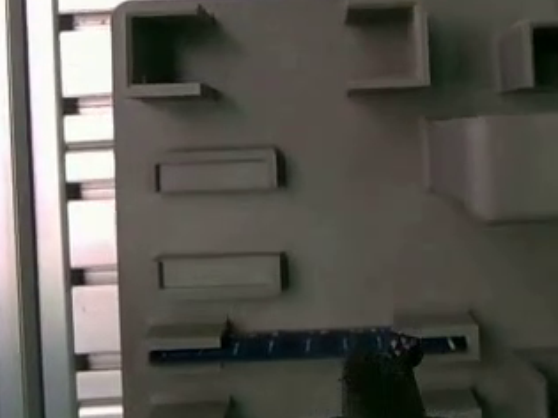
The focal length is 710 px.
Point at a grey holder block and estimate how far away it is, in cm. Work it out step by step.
Position in the image: (507, 167)
Opposite edges: (499, 116), (506, 222)
Size in the image = sqrt((506 - 499)**2 + (222 - 116)**2) = 106 px
Actual size ~ 2.8 cm
Depth = focal length * actual size / size in the image = 710 * 2.8 / 106 = 18.8 cm
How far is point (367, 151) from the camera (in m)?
0.324
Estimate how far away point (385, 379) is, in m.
0.151
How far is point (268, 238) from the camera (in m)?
0.322
